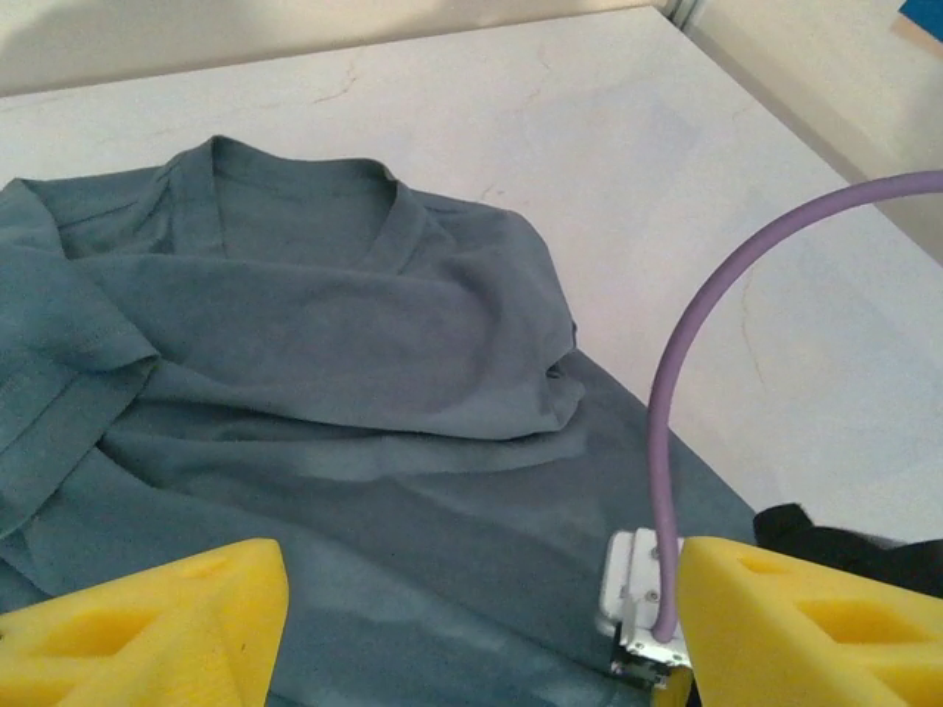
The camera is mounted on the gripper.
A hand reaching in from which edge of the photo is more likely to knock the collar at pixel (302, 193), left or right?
left
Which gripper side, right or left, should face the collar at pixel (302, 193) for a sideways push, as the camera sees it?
left
